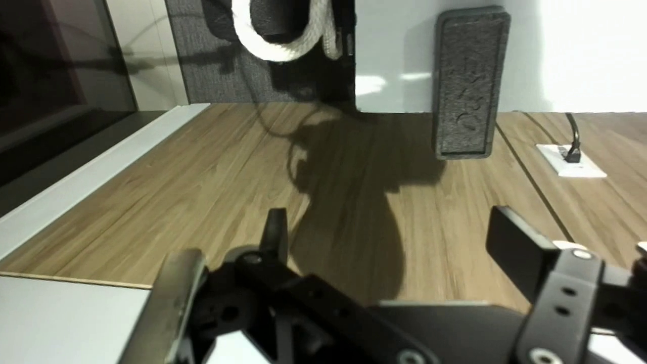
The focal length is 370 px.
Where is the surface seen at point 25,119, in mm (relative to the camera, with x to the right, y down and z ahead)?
(-961, -202, 1200)

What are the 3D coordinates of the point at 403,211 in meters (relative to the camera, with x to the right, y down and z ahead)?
(0.147, 0.053, 0.676)

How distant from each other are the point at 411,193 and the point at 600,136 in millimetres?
514

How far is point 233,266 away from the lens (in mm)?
113

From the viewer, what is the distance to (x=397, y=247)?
0.589 m

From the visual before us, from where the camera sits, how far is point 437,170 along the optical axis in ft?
2.610

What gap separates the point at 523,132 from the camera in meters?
0.921

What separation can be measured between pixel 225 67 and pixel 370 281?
106.6 centimetres

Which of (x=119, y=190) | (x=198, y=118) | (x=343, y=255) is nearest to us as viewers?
(x=343, y=255)

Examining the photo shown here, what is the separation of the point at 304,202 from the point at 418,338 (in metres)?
0.651

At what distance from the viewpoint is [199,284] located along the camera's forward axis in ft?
0.331

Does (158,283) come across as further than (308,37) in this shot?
No

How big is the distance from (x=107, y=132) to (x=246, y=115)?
0.483 m

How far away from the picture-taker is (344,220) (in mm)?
668

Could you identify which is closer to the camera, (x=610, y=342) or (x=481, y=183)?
(x=610, y=342)

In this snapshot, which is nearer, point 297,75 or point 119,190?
point 119,190

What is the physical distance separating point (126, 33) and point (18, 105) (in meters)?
0.422

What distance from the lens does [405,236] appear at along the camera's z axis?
24.00 inches

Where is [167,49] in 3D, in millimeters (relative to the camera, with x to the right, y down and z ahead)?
(-560, -477, 1336)

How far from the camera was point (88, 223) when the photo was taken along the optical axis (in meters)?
0.738

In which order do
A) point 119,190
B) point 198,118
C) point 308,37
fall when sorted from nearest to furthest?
point 308,37, point 119,190, point 198,118

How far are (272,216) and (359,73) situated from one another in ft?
0.796

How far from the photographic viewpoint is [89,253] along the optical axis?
65.1cm
